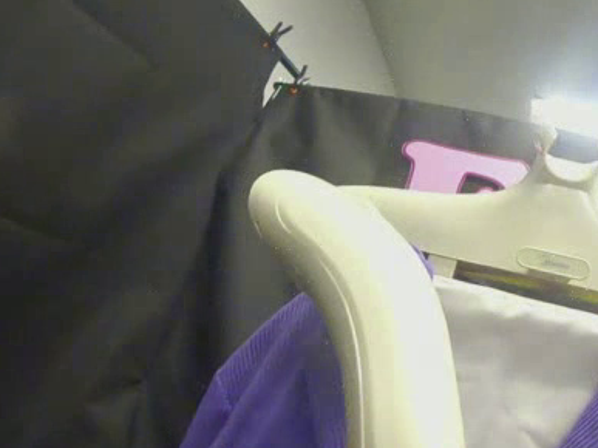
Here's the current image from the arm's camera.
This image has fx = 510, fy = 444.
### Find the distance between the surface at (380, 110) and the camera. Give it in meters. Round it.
1.04 m

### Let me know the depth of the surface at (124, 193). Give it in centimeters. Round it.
81 cm

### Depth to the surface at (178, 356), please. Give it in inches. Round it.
31 in

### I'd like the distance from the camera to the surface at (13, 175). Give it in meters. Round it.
0.62 m

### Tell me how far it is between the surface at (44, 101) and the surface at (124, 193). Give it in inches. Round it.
9 in

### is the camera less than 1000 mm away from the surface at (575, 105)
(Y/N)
N

